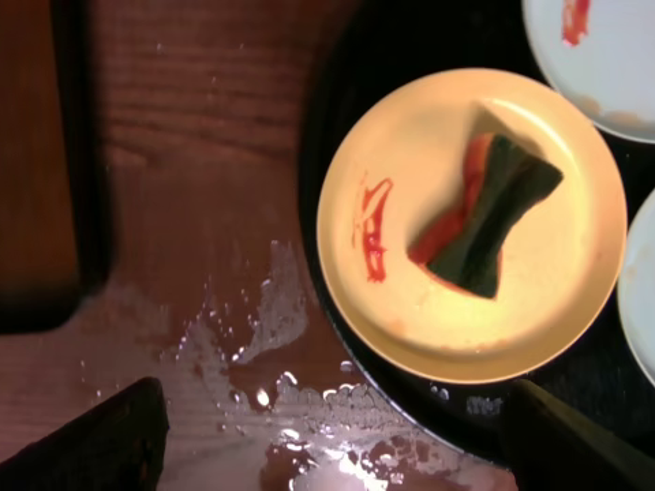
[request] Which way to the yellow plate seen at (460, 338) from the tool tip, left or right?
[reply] right
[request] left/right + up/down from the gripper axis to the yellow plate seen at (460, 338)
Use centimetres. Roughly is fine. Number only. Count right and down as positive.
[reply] (8, 11)
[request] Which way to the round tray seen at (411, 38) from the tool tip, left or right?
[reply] right
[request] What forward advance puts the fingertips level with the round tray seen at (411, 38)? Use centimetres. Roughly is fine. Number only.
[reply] 23
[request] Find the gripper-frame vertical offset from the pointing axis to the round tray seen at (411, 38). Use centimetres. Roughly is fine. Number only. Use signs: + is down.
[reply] -7
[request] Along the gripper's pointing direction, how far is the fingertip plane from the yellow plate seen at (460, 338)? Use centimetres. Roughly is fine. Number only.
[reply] 16
